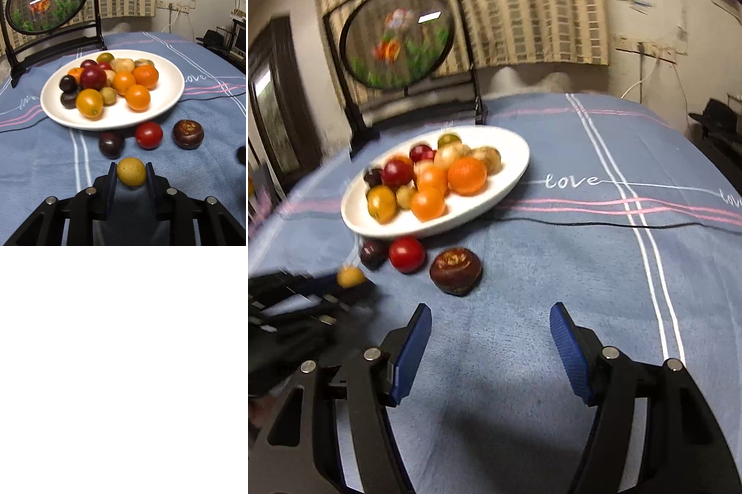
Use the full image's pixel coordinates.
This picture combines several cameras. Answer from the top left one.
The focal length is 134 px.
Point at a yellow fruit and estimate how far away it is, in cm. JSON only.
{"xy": [131, 171], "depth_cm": 10.6}
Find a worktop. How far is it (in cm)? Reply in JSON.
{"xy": [22, 159], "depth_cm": 14.6}
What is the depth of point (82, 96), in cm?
16.3
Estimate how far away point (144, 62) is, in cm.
23.0
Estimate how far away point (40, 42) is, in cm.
30.3
